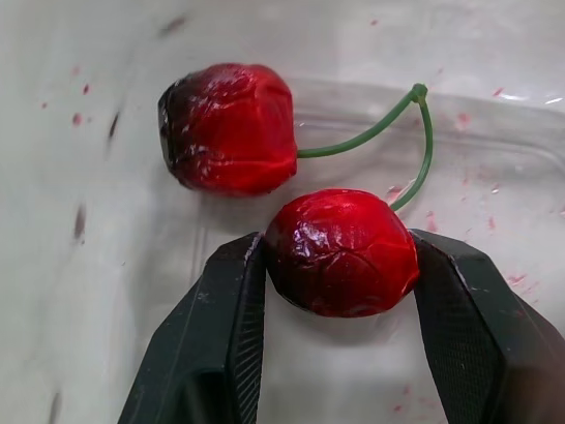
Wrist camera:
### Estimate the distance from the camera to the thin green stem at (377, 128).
About 10.3 cm

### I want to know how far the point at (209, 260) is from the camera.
About 8.0 cm

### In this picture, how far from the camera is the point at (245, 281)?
About 7.3 cm

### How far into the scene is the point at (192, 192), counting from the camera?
About 10.4 cm

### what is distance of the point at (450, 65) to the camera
About 10.3 cm

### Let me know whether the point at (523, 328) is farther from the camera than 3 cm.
Yep

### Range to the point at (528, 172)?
About 10.2 cm

